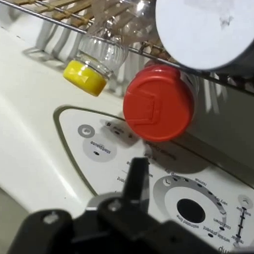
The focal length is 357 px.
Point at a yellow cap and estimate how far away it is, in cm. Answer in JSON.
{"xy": [84, 77], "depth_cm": 29.6}
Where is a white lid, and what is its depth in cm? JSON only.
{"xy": [213, 8], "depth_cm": 23.0}
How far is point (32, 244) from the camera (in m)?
0.096
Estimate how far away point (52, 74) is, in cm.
41.9
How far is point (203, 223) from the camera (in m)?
0.379
